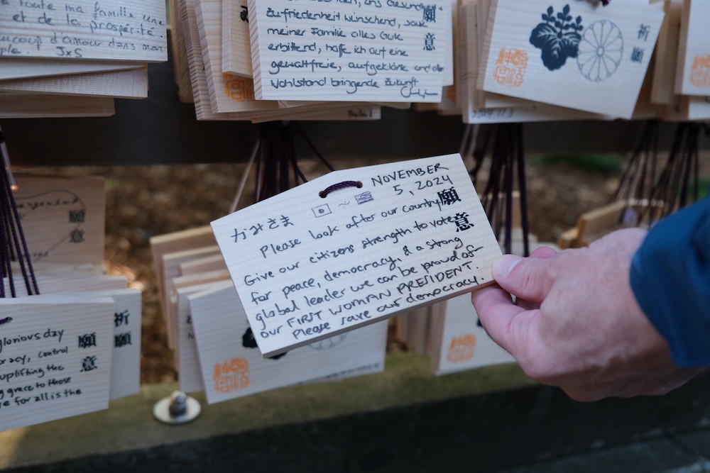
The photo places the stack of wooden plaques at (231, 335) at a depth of 52.4 centimeters.
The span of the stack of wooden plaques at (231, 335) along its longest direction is 15.5 centimeters.
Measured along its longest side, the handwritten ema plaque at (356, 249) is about 13.8 centimeters.
